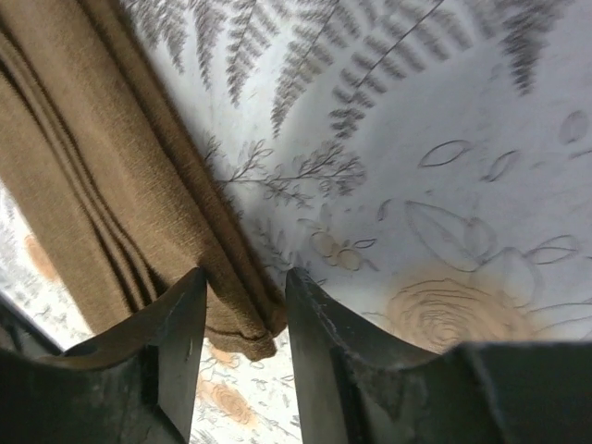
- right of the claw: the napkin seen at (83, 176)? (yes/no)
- No.
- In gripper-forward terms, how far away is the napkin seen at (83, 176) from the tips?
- ~6.1 cm.
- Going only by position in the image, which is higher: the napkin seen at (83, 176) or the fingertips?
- The napkin seen at (83, 176).
